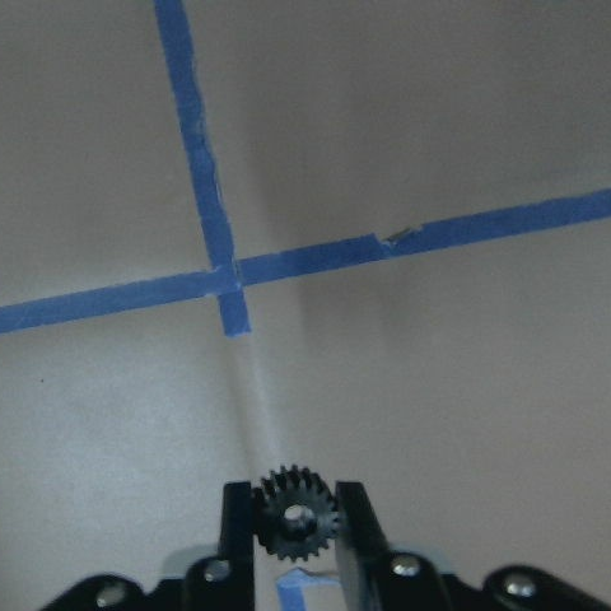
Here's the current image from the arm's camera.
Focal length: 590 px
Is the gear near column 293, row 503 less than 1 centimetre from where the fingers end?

no

